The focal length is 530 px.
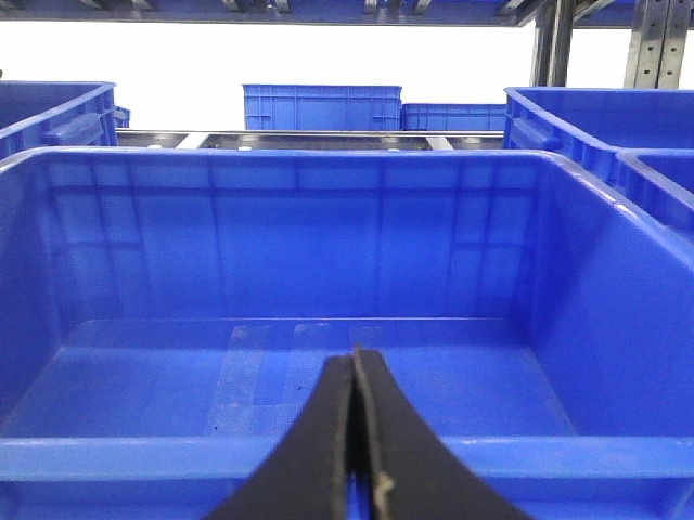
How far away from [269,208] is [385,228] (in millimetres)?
97

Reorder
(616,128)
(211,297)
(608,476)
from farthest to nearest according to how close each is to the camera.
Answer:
1. (616,128)
2. (211,297)
3. (608,476)

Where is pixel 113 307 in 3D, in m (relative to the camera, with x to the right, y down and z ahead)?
(-0.209, 0.052, 0.471)

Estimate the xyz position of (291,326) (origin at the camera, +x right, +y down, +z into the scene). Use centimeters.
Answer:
(-5.3, 6.9, 47.0)

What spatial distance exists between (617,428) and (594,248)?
0.11 metres

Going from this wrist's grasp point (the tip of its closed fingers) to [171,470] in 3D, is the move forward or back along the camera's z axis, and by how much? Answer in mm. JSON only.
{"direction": "forward", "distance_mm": 32}

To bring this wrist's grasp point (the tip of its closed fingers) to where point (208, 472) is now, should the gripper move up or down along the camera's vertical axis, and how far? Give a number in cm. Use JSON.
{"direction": "down", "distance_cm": 3.1}

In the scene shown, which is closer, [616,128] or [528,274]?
[528,274]

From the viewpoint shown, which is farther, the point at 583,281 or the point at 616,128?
the point at 616,128

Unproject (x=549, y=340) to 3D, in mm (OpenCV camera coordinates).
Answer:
(151, 70, 408)

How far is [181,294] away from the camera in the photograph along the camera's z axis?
466 millimetres

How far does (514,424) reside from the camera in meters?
0.37

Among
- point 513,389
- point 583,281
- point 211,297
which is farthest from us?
point 211,297

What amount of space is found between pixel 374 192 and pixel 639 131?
46.0cm

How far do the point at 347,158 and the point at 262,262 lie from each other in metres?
0.12

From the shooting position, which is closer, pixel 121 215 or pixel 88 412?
pixel 88 412

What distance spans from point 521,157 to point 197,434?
0.31 meters

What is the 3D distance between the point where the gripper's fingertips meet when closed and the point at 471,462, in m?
0.05

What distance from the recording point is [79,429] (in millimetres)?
365

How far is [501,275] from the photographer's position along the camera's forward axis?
0.46m

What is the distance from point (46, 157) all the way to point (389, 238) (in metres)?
0.28

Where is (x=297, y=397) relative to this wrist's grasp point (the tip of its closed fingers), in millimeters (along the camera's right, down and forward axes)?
(-40, 78, 277)

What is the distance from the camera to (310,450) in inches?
3.05

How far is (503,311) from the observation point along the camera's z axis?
47.3 centimetres

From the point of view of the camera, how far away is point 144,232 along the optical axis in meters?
0.44

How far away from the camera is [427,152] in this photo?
0.42 m

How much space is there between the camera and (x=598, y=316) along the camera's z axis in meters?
0.34
